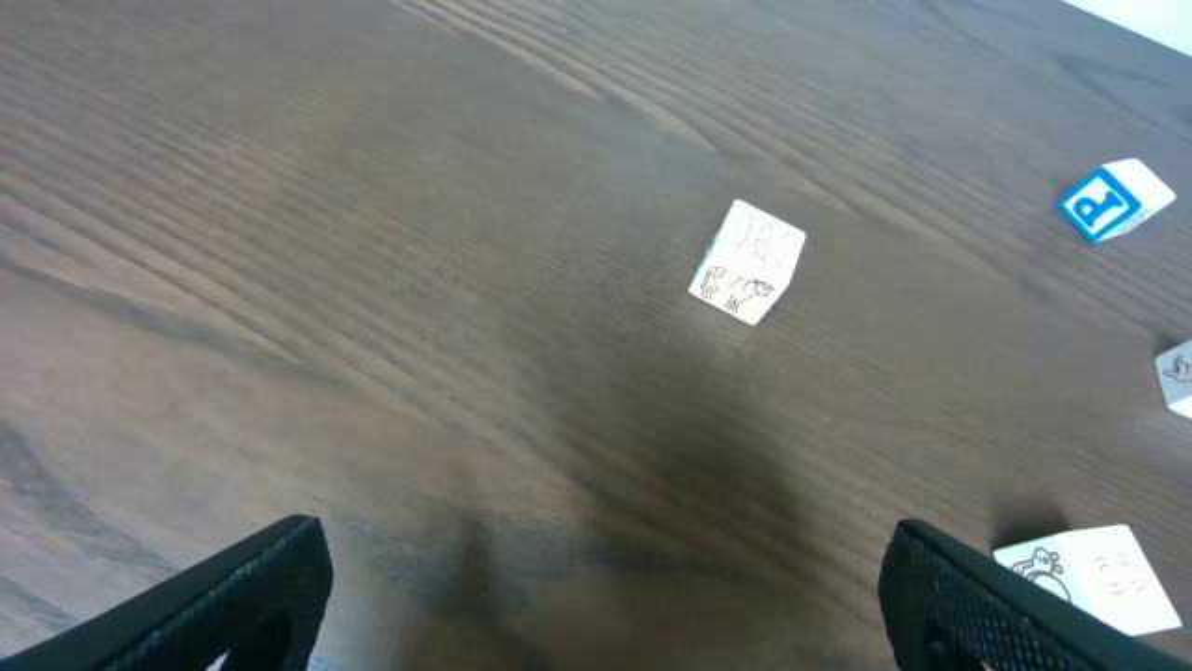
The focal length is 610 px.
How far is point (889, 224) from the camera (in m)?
0.290
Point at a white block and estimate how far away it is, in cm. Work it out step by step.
Pixel: (751, 258)
Opposite edges: (727, 309), (773, 216)
Apparent span = sqrt((773 - 727)^2 + (309 - 216)^2) = 104 px
Actual span ≈ 3.9 cm
Distance from the camera = focal length * actual span / apparent span = 610 * 3.9 / 104 = 22.9 cm
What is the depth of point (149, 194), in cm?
21.1
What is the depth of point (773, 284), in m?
0.216
